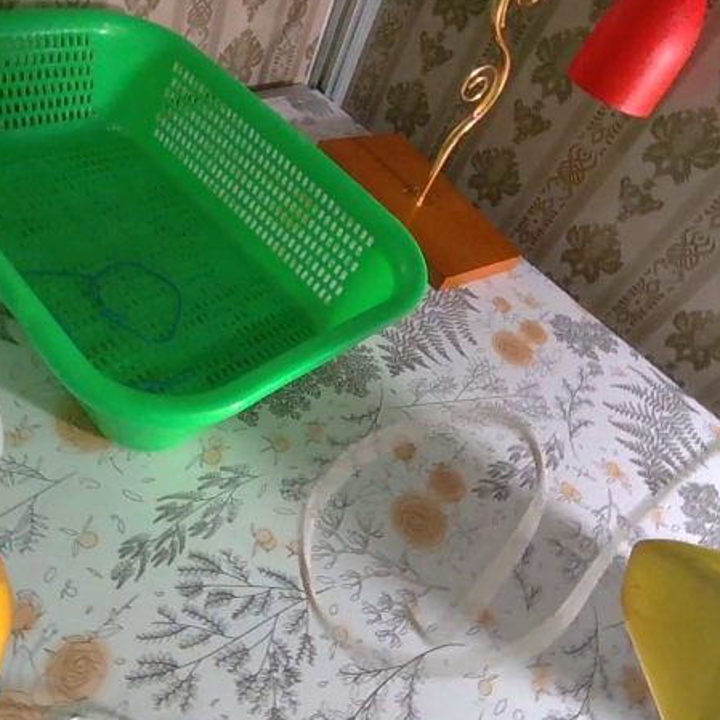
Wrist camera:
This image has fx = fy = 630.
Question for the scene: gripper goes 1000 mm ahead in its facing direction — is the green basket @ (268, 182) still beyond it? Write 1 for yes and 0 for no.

0

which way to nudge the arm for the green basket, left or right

left

